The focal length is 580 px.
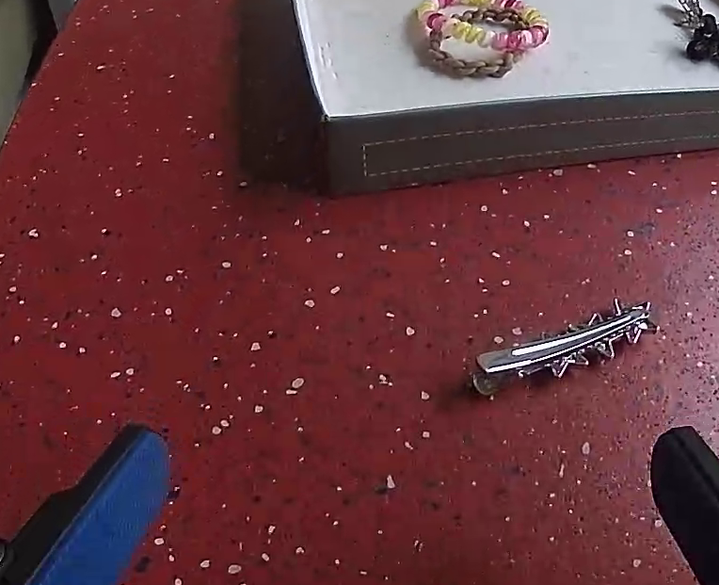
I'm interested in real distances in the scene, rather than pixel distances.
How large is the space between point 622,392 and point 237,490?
116 mm

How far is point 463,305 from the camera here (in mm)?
182

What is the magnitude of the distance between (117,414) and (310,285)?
7.6cm

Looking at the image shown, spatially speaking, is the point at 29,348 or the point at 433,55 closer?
the point at 29,348

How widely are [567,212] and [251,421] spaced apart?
0.432 ft

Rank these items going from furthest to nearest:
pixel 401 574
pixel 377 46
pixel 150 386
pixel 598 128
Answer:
pixel 377 46, pixel 598 128, pixel 150 386, pixel 401 574

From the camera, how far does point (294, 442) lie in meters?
0.161

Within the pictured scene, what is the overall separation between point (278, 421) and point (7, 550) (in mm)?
100

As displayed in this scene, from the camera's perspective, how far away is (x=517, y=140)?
19.8 cm

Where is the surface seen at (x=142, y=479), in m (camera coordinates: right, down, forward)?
(-0.042, 0.036, 0.103)

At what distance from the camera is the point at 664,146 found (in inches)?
8.31

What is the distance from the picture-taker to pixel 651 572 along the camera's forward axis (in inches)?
5.08

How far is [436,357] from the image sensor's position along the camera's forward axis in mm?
173

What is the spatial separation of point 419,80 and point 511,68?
0.140 ft

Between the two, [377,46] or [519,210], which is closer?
[519,210]

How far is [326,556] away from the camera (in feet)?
0.466

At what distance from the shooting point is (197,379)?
175 mm

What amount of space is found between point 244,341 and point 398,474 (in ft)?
0.210

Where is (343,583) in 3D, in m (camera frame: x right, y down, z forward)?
(-0.005, 0.075, 0.137)

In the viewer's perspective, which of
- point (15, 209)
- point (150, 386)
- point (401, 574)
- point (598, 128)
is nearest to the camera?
point (401, 574)

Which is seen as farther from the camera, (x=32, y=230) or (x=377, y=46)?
(x=377, y=46)

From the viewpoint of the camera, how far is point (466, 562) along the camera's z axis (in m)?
0.138

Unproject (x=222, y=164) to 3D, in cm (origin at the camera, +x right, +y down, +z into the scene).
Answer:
(-5.6, -5.1, 22.8)
